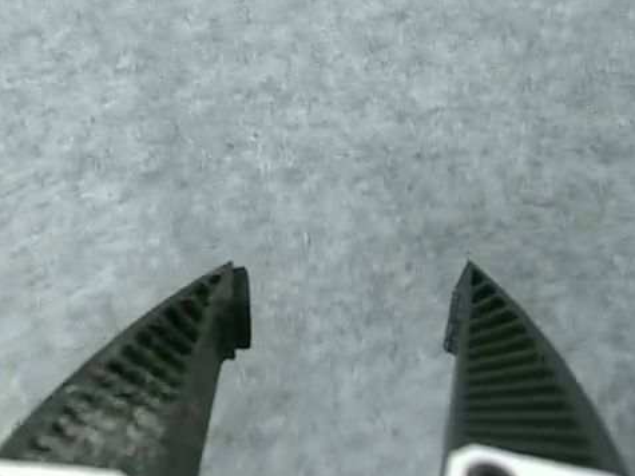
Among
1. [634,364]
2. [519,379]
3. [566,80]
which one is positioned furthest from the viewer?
[566,80]

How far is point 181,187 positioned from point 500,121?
0.420 ft

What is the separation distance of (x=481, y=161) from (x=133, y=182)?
0.137 meters

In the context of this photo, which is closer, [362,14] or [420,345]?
[420,345]

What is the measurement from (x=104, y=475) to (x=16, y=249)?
0.187 meters

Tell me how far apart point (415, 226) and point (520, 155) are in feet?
0.164

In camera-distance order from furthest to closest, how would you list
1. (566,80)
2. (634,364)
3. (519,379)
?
(566,80) > (634,364) > (519,379)

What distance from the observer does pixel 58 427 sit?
8.5cm

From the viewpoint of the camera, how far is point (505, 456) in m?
0.083

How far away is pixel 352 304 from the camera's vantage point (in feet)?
0.715

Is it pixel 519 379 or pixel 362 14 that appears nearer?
pixel 519 379

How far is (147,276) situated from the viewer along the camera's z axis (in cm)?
22.6

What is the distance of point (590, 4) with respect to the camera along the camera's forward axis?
0.255 meters

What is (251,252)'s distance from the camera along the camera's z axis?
227 mm

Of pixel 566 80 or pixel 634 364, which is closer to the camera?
pixel 634 364

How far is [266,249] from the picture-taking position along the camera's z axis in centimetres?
22.7

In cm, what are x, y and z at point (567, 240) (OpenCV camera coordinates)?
(8.9, 0.0, 22.1)

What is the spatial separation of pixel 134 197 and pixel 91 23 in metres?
0.091

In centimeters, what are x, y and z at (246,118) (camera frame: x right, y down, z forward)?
(-2.9, -4.9, 24.5)

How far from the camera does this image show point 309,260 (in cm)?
22.4

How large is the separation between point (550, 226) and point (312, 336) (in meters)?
0.094

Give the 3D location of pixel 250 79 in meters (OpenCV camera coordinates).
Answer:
(-0.028, -0.067, 0.251)

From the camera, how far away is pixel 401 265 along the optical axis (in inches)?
8.71
